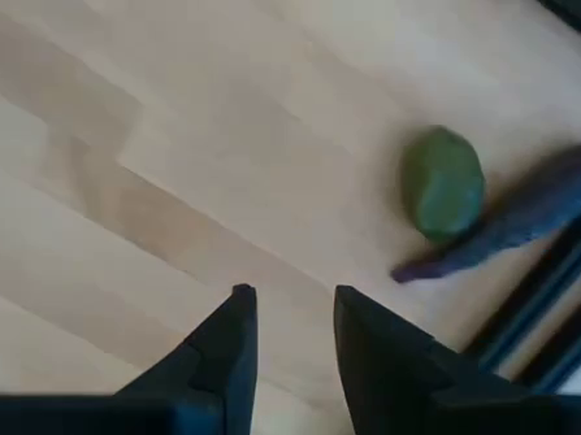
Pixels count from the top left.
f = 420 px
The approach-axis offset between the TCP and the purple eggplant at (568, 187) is 18 cm.
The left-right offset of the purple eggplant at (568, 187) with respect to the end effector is 20 cm right.
